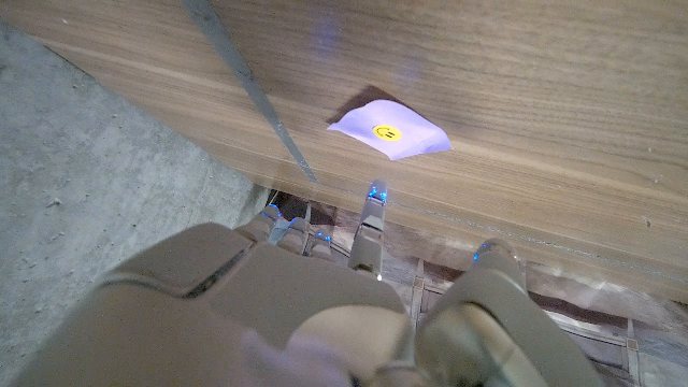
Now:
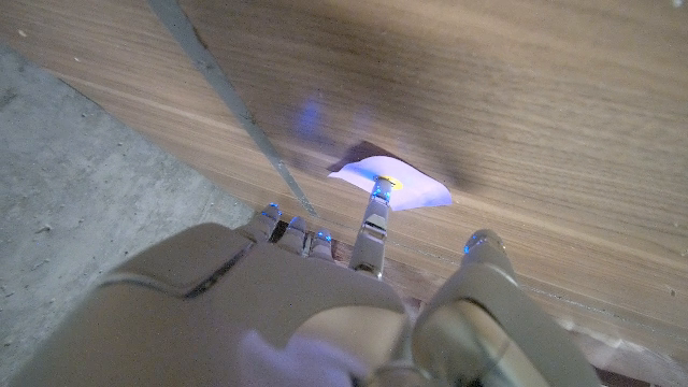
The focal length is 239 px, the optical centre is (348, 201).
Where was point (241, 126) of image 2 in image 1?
[239, 84]
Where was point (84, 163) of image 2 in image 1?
[82, 137]
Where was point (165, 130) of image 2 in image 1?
[159, 98]
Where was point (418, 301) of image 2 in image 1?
[417, 259]
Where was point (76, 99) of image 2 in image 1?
[65, 69]
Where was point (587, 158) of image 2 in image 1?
[570, 86]
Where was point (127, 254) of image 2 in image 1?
[135, 227]
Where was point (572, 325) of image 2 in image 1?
[559, 271]
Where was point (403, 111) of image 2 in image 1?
[400, 51]
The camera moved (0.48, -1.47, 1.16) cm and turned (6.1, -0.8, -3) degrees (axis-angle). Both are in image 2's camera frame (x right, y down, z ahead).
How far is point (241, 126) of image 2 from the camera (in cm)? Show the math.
Same point in image 1: (239, 84)
Lens distortion: small, but non-square pixels can throw off triangulation
Depth ≈ 19.1 cm
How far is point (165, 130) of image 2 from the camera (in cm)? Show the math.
Same point in image 1: (159, 98)
Lens distortion: small, but non-square pixels can throw off triangulation
Depth ≈ 27.2 cm
